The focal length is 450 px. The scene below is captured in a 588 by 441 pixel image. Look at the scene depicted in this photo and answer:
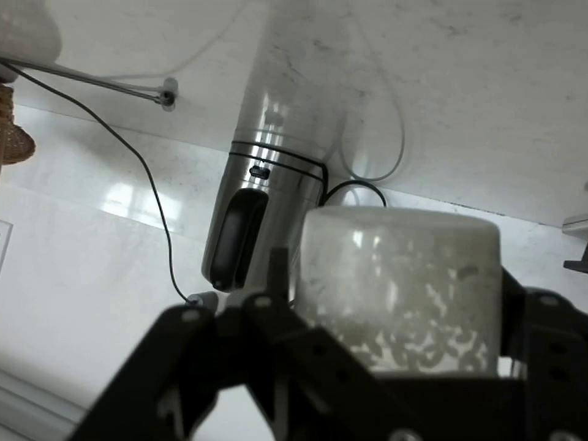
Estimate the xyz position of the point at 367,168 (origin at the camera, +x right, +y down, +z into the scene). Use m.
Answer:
(0.084, -0.060, 0.519)

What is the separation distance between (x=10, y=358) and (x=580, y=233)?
38.05 inches

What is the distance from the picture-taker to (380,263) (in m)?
0.120

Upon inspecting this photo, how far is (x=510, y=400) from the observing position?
9.0 cm

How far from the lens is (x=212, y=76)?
0.302m

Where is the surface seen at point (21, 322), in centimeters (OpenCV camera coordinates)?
(-51.8, 19.4, 84.9)

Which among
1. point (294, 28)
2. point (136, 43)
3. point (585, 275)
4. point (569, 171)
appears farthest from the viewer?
point (585, 275)

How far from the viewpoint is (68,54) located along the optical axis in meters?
0.343

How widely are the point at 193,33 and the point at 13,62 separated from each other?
0.959 feet

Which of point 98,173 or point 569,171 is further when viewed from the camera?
point 98,173

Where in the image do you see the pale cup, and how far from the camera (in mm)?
(400, 287), 119 mm

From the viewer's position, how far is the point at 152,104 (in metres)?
0.463

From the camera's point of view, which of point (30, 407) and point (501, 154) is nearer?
point (501, 154)

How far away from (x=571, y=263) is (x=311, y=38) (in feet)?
1.470

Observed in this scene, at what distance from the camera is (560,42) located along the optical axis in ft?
0.478

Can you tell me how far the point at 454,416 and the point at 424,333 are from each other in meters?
0.034

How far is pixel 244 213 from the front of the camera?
1.698 ft

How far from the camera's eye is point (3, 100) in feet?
1.852
